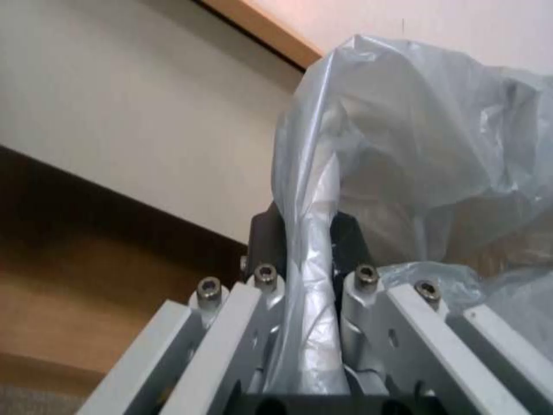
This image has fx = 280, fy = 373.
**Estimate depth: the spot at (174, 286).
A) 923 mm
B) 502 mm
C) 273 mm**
B)

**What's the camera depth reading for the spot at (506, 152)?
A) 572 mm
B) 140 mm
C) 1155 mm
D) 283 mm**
B)

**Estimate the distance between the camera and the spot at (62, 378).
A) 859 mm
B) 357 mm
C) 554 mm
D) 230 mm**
B)

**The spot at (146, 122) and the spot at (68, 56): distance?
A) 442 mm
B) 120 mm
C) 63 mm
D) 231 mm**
C)

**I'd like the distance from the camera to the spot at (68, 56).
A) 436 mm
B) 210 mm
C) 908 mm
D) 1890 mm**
B)

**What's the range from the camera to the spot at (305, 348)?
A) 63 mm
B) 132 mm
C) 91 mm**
C)

